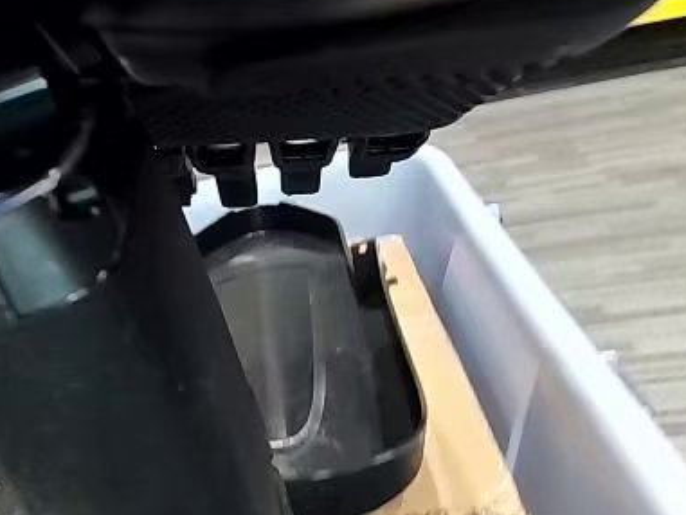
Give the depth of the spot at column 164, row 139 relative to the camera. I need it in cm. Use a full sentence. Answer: The estimated depth of the spot at column 164, row 139 from the camera is 6.5 cm.
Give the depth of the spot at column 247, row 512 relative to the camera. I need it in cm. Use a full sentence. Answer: The estimated depth of the spot at column 247, row 512 from the camera is 8.0 cm.
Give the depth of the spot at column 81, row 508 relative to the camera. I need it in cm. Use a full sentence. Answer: The estimated depth of the spot at column 81, row 508 from the camera is 6.8 cm.
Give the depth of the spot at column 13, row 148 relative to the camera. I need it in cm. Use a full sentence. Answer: The estimated depth of the spot at column 13, row 148 from the camera is 5.1 cm.
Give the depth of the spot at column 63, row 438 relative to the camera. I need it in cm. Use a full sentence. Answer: The estimated depth of the spot at column 63, row 438 from the camera is 6.1 cm.
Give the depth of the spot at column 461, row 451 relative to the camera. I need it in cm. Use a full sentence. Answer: The estimated depth of the spot at column 461, row 451 from the camera is 25.9 cm.
